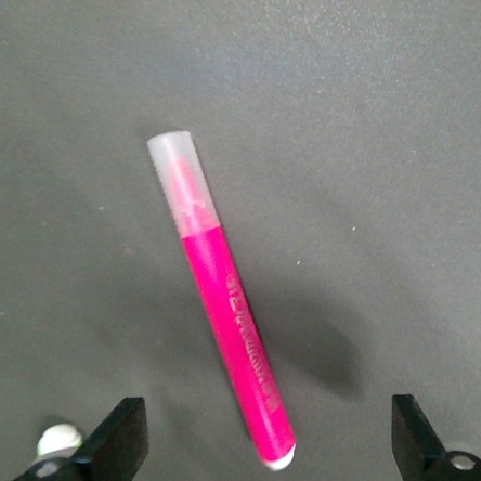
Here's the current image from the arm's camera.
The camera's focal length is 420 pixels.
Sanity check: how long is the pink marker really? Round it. 13 cm
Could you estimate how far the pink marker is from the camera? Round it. 15 cm
